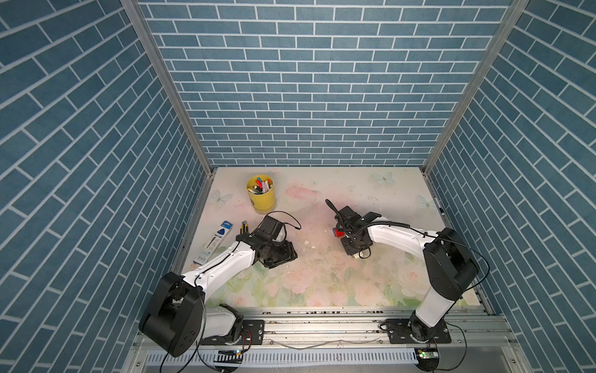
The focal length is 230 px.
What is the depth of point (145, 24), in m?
0.750
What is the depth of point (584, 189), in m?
0.554
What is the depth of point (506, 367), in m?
0.707
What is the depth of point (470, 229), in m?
0.955
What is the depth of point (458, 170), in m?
1.016
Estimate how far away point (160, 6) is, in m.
0.723
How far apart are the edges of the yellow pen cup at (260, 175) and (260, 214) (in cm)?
17.2
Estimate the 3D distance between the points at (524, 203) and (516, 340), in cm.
45.0
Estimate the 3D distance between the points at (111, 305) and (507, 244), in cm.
124.4
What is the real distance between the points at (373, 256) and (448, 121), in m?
0.704
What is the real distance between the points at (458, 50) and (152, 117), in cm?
113.2
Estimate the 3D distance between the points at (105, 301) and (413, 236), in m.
0.834
